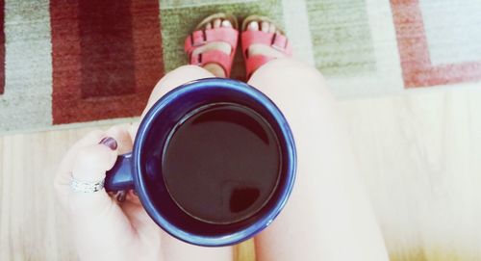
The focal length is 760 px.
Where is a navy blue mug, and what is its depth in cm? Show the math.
Location: (153, 151)
Edge pixels: (107, 190), (288, 124)
Apparent span = √((288 − 107)² + (190 − 124)²) = 193 px
Physical span ≈ 11.0 cm
Distance = focal length × physical span ÷ apparent span = 760 × 11.0 ÷ 193 = 43.3 cm
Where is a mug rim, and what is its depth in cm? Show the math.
Location: (265, 217)
Edge pixels: (209, 246), (218, 78)
Apparent span = √((218 − 209)² + (246 − 78)²) = 168 px
Physical span ≈ 9.4 cm
Distance = focal length × physical span ÷ apparent span = 760 × 9.4 ÷ 168 = 42.5 cm
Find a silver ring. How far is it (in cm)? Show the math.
Location: (87, 185)
Edge pixels: (70, 185), (103, 186)
Apparent span = √((103 − 70)² + (186 − 185)²) = 33 px
Physical span ≈ 1.9 cm
Distance = focal length × physical span ÷ apparent span = 760 × 1.9 ÷ 33 = 43.8 cm
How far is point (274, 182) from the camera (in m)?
0.449
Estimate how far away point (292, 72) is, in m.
0.589
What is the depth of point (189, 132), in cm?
46.6
